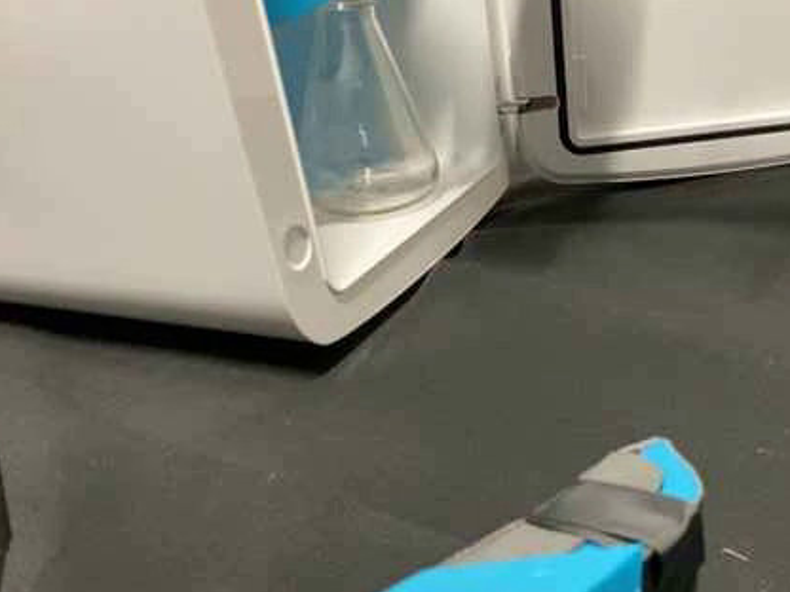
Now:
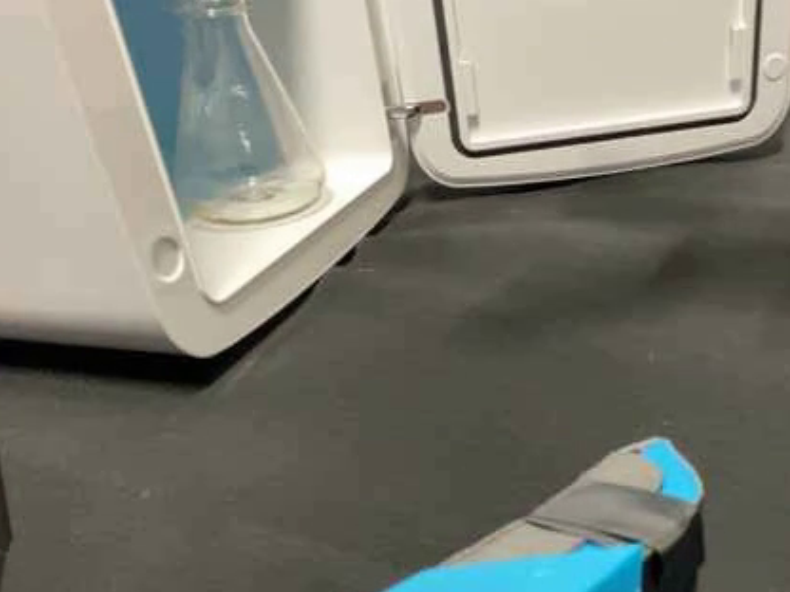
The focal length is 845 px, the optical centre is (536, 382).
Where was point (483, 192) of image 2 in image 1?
[589, 189]
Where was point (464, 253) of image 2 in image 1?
[570, 249]
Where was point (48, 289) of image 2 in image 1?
[186, 272]
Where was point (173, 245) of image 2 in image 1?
[303, 233]
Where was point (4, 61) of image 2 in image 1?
[160, 56]
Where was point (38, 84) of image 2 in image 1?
[190, 78]
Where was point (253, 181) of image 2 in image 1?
[368, 173]
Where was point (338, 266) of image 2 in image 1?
[448, 259]
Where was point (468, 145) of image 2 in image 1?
[575, 141]
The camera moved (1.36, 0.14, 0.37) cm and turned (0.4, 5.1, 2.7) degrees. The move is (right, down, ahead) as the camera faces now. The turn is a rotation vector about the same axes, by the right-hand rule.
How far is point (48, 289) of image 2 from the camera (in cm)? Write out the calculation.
In image 1: (186, 272)
Lens distortion: too large to triangulate
Depth: about 34.8 cm
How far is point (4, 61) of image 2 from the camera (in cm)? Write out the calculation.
In image 1: (160, 56)
Lens distortion: too large to triangulate
Depth: about 29.8 cm
